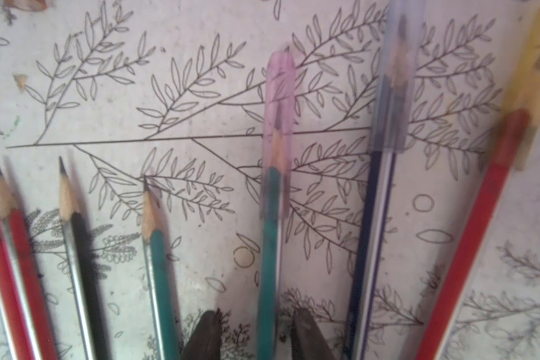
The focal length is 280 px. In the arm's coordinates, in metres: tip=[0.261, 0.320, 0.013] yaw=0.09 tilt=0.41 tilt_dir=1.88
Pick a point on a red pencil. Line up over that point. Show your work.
Red pencil: pixel (453, 271)
Going straight down, the gripper lands at: (256, 326)
Gap right in the image: about 0.065 m
Gap up in the image: about 0.021 m
Image right, in the arm's axes = (cos(yaw), sin(yaw)) = (cos(0.09), sin(0.09)) = (0.996, 0.090)
Image up, in the arm's axes = (-sin(yaw), cos(yaw)) = (-0.090, 0.996)
Move = gap right * image right + gap up * image up = 0.065 * (0.996, 0.090) + 0.021 * (-0.090, 0.996) = (0.063, 0.027) m
Target = tip + move = (0.261, 0.320) + (0.063, 0.027) = (0.324, 0.347) m
Length of the move = sqrt(0.063^2 + 0.027^2) = 0.069 m
Lined up already (within 0.02 m)? 0.069 >= 0.02, so no
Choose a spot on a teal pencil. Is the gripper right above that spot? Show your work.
Teal pencil: pixel (267, 271)
Going straight down, the gripper lands at: (256, 326)
Gap right in the image: about 0.004 m
Gap up in the image: about 0.020 m
Image right, in the arm's axes = (cos(yaw), sin(yaw)) = (cos(0.09), sin(0.09)) = (0.996, 0.090)
Image up, in the arm's axes = (-sin(yaw), cos(yaw)) = (-0.090, 0.996)
Move = gap right * image right + gap up * image up = 0.004 * (0.996, 0.090) + 0.020 * (-0.090, 0.996) = (0.002, 0.020) m
Target = tip + move = (0.261, 0.320) + (0.002, 0.020) = (0.263, 0.340) m
Length of the move = sqrt(0.002^2 + 0.020^2) = 0.02010 m
Lined up (within 0.02 m)? 0.02010 >= 0.02, so no
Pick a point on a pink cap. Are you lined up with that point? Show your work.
Pink cap: pixel (278, 100)
Going straight down, the gripper lands at: (256, 326)
Gap right in the image: about 0.007 m
Gap up in the image: about 0.074 m
Image right, in the arm's axes = (cos(yaw), sin(yaw)) = (cos(0.09), sin(0.09)) = (0.996, 0.090)
Image up, in the arm's axes = (-sin(yaw), cos(yaw)) = (-0.090, 0.996)
Move = gap right * image right + gap up * image up = 0.007 * (0.996, 0.090) + 0.074 * (-0.090, 0.996) = (0.000, 0.074) m
Target = tip + move = (0.261, 0.320) + (0.000, 0.074) = (0.261, 0.394) m
Length of the move = sqrt(0.000^2 + 0.074^2) = 0.074 m
Lined up (within 0.02 m)? 0.074 >= 0.02, so no
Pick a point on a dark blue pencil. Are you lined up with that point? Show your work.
Dark blue pencil: pixel (370, 250)
Going straight down, the gripper lands at: (256, 326)
Gap right in the image: about 0.038 m
Gap up in the image: about 0.028 m
Image right, in the arm's axes = (cos(yaw), sin(yaw)) = (cos(0.09), sin(0.09)) = (0.996, 0.090)
Image up, in the arm's axes = (-sin(yaw), cos(yaw)) = (-0.090, 0.996)
Move = gap right * image right + gap up * image up = 0.038 * (0.996, 0.090) + 0.028 * (-0.090, 0.996) = (0.035, 0.031) m
Target = tip + move = (0.261, 0.320) + (0.035, 0.031) = (0.296, 0.351) m
Length of the move = sqrt(0.035^2 + 0.031^2) = 0.047 m
Lined up (within 0.02 m)? 0.047 >= 0.02, so no
